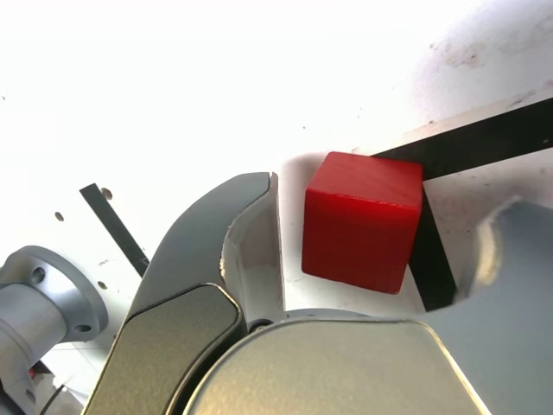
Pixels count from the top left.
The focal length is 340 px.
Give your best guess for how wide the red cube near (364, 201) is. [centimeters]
About 3.8 cm.
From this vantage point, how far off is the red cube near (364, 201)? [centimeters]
About 11.3 cm.
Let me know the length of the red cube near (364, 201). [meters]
About 0.055 m.
